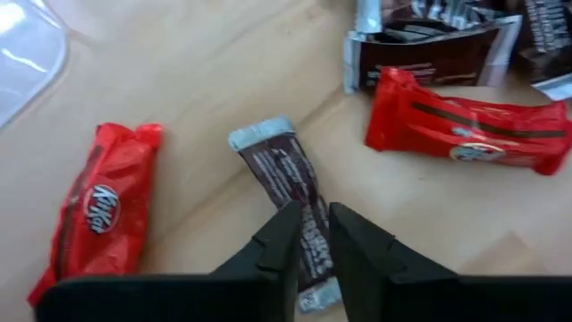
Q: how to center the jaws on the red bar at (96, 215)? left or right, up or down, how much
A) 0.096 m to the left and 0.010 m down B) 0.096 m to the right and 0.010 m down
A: A)
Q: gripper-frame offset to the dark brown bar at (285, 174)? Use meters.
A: 0.012 m to the left, 0.005 m up and 0.026 m forward
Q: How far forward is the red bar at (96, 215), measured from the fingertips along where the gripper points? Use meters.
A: 0.017 m
